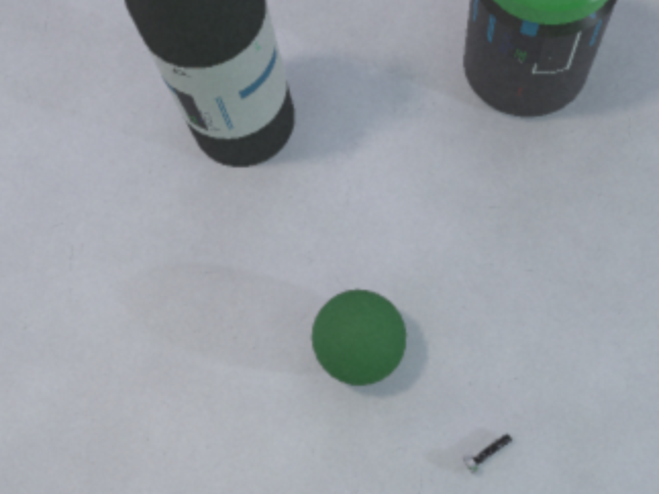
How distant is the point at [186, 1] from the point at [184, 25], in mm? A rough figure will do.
13 millimeters
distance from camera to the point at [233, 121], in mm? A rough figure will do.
449 millimeters
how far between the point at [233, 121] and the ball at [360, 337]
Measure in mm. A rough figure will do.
124 millimeters
